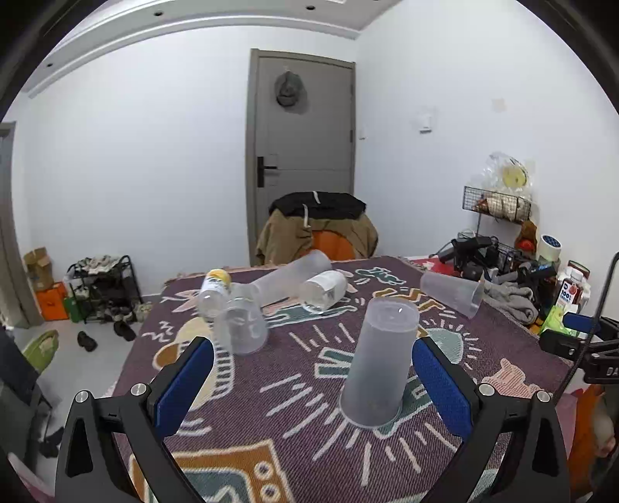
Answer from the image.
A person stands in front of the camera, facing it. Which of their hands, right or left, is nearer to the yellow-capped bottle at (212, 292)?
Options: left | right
right

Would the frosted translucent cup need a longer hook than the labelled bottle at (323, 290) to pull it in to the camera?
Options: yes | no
no

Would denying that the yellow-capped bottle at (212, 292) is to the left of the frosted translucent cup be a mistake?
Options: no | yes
yes

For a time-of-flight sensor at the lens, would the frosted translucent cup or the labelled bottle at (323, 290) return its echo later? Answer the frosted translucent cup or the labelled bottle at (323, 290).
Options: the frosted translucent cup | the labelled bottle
the labelled bottle

